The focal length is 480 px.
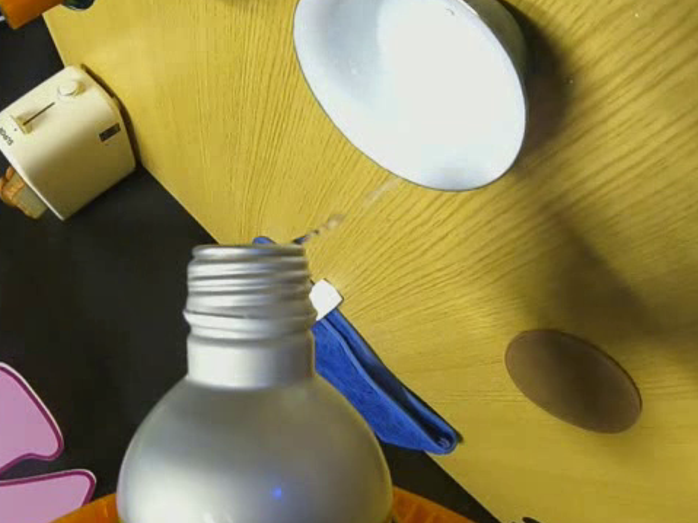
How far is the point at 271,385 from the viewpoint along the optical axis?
0.298 feet

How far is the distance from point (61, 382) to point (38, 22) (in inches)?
24.05

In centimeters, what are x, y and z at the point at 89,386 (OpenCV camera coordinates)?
(-33.2, 18.7, 51.7)

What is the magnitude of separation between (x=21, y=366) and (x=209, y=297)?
0.561m

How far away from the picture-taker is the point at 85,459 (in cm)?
40.3

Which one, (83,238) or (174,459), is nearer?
(174,459)

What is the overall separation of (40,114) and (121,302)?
302 mm

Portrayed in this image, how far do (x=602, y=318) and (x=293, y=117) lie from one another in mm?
228

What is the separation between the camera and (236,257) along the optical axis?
0.093 m

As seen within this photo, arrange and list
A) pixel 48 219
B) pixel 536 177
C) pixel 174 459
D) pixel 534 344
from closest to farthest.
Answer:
pixel 174 459 < pixel 536 177 < pixel 534 344 < pixel 48 219

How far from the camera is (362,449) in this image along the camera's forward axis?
94mm

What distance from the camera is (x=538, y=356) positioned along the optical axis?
0.281 m

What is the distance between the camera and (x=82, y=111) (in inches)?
18.04

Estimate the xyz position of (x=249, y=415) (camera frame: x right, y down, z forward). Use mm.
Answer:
(-18, 34, 85)

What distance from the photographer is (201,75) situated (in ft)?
1.045

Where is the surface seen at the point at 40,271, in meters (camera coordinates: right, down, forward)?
(-0.394, 0.012, 0.504)

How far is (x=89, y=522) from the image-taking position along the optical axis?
0.299 ft

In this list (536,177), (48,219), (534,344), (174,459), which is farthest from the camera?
(48,219)

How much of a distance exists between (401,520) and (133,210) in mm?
596

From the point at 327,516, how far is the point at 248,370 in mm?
37

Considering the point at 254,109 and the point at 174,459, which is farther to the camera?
the point at 254,109

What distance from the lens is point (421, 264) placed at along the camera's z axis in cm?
30.4
